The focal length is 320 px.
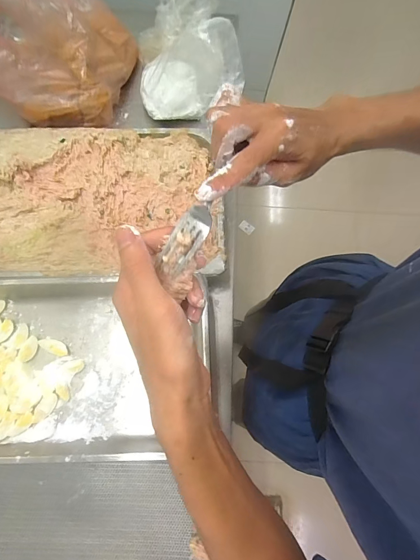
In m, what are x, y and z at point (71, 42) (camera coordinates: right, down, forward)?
(-0.292, -0.491, 0.702)

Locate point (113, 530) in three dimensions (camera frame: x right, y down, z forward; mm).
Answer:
(-176, 454, 532)

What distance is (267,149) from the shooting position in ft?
0.946

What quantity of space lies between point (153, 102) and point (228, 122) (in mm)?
571

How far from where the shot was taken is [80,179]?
66.4 cm

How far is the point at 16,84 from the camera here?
0.727 m

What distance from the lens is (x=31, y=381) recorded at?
1.846ft

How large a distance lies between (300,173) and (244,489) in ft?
0.960

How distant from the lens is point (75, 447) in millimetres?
516

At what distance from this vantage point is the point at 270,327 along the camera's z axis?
583mm

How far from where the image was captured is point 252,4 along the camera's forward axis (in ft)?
4.456

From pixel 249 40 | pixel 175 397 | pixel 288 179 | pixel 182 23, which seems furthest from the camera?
pixel 249 40

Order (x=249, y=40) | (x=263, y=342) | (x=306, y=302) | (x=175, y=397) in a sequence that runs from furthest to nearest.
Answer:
1. (x=249, y=40)
2. (x=263, y=342)
3. (x=306, y=302)
4. (x=175, y=397)

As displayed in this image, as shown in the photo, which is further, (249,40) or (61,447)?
(249,40)

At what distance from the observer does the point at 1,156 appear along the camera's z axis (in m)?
0.648

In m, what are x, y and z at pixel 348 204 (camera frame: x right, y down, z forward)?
(0.746, -0.403, 1.863)

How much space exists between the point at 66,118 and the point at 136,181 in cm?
23.4

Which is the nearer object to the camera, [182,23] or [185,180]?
[185,180]

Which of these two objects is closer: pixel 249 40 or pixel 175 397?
pixel 175 397

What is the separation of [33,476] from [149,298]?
20.90 inches

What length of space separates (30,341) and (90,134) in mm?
452

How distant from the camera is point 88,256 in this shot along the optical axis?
2.070 ft

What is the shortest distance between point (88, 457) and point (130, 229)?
1.502 feet
